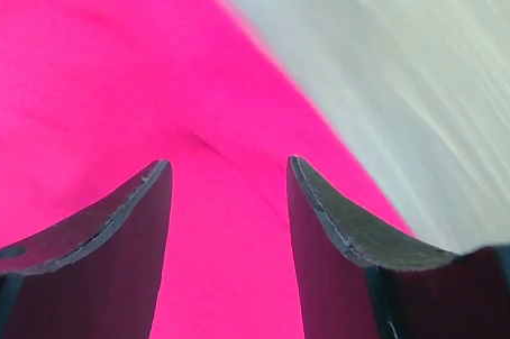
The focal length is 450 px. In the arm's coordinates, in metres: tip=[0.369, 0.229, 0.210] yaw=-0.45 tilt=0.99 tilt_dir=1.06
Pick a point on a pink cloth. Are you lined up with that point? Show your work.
Pink cloth: pixel (63, 60)
Spot straight below the gripper: (215, 164)
Offset right in the image ≈ -0.111 m
Offset up in the image ≈ 0.078 m
Image right, in the arm's axes = (cos(yaw), sin(yaw)) = (cos(-0.45), sin(-0.45)) = (0.900, -0.435)
Image up, in the arm's axes = (-sin(yaw), cos(yaw)) = (0.435, 0.900)
Move = offset right × image right + offset up × image up = -0.111 × (0.900, -0.435) + 0.078 × (0.435, 0.900) = (-0.066, 0.118) m
New position = tip + move = (0.369, 0.229) + (-0.066, 0.118) = (0.303, 0.347) m
Distance to move = √((-0.066)² + 0.118²) = 0.135 m
Lined up (within 0.02 m)? 0.135 ≥ 0.02, so no
